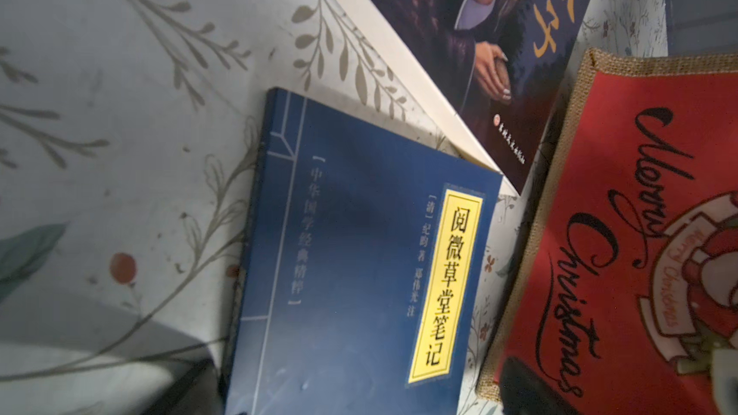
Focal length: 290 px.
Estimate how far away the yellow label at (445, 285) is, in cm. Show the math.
Actual span ≈ 8.6 cm
Edges: (428, 378), (464, 193)
Apparent span = sqrt((464 - 428)^2 + (378 - 193)^2) = 188 px
Depth = focal length * actual span / apparent span = 290 * 8.6 / 188 = 13.3 cm
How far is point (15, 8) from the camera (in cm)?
6.1
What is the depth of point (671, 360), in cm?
15.9
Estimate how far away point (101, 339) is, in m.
0.08
